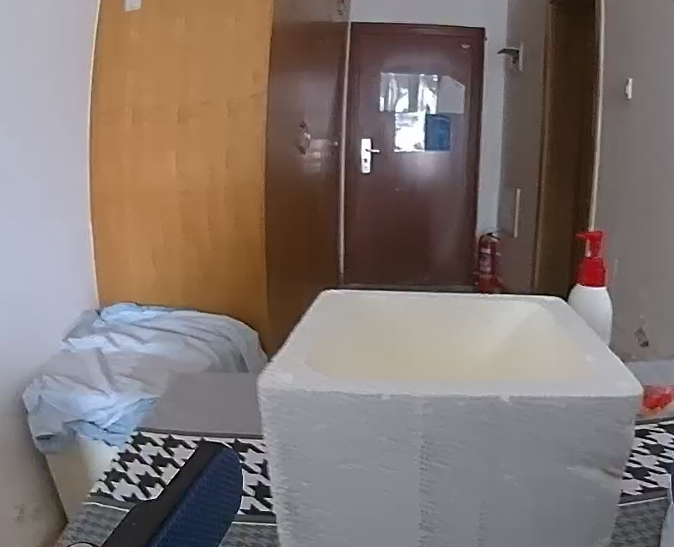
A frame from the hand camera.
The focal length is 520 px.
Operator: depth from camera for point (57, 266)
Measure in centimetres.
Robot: 135.9 cm
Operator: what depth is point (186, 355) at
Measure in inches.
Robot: 51.5 in
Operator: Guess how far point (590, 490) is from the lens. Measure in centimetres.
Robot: 21.6 cm
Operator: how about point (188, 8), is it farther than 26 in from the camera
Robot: Yes
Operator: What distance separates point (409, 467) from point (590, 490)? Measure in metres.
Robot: 0.092 m
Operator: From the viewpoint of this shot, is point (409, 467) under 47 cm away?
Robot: Yes
